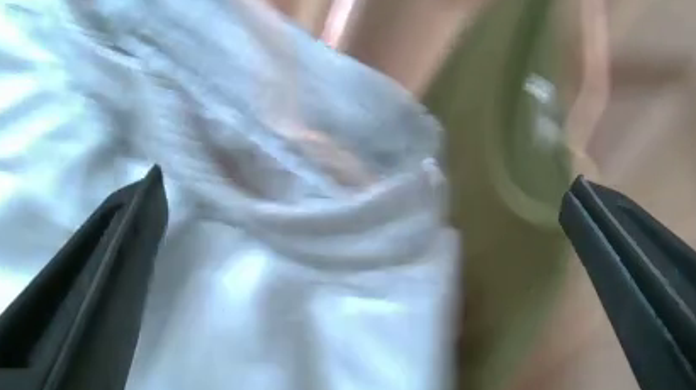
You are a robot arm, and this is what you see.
distance from camera to point (662,156):
50.9 centimeters.
lens-to-point (634,167) distance:
52.7 centimeters.
nearer to lens (point (691,11) / point (615,141)):
Point (691,11).
camera range to point (683,146):
49.5 centimeters.
point (666,211) distance from viewpoint:
52.7 centimeters.
range point (683,146) to point (634,167):
4.5 centimeters.
